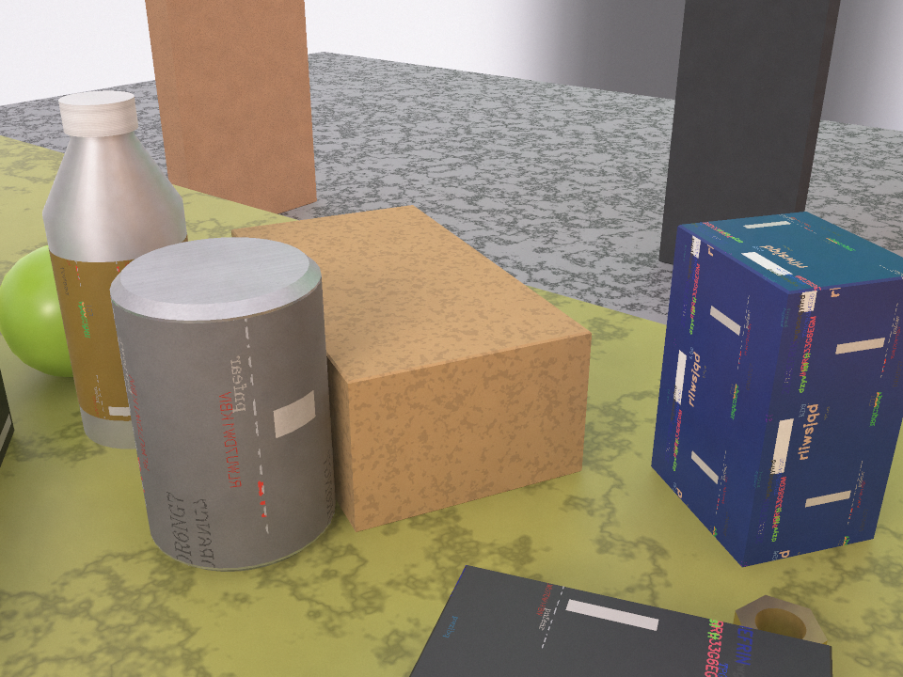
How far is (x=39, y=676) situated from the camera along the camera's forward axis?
30.7cm

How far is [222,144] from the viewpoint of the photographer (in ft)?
9.391

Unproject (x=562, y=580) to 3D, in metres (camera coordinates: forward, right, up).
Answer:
(0.350, 0.041, -0.090)

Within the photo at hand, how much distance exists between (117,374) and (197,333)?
0.418 ft

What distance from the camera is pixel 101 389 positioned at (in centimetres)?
42.0

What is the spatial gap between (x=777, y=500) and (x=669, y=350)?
0.076 m

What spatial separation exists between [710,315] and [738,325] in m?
0.019

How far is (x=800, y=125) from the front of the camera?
234.5cm

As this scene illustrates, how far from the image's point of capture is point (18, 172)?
854 mm

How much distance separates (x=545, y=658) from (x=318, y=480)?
0.394ft

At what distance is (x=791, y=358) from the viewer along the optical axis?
31.9cm

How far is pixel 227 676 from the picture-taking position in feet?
1.008

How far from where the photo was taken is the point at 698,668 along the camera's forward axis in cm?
27.2

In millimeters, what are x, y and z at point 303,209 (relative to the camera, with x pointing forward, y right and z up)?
(3175, -501, 438)

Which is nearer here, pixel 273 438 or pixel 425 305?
pixel 273 438

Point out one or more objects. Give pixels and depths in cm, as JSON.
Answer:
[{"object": "box", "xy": [781, 383], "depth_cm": 32.3}]

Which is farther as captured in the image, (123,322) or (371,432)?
(371,432)
